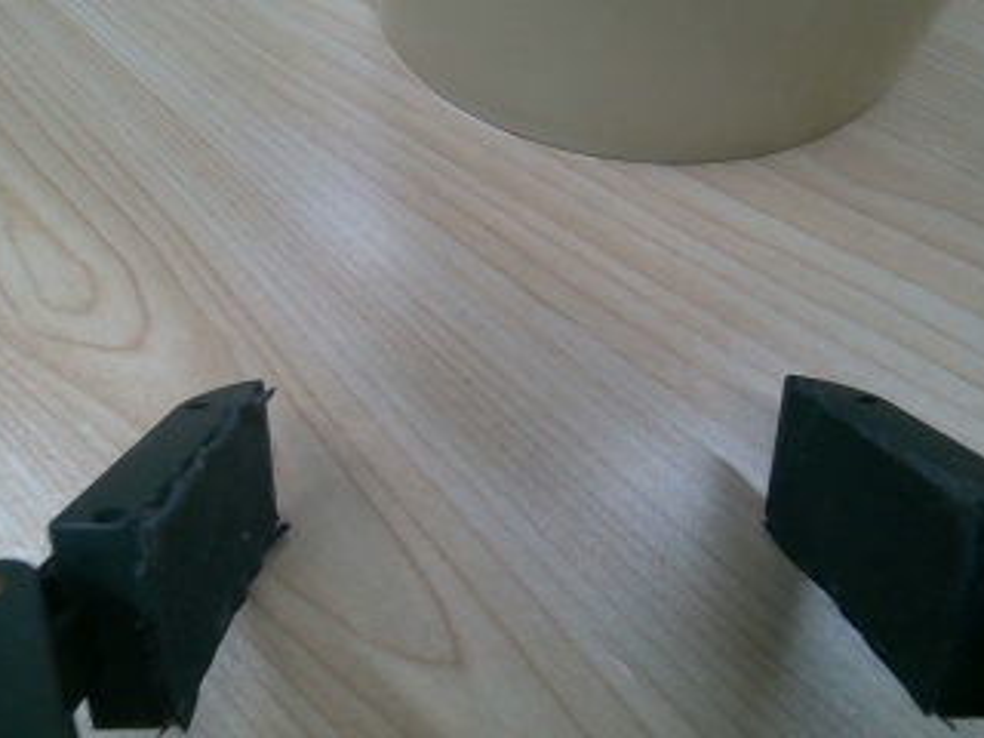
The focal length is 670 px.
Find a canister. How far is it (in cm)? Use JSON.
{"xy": [659, 75], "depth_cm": 12.1}
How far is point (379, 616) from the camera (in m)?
0.095
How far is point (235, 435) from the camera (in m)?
0.076
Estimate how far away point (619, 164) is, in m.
0.139
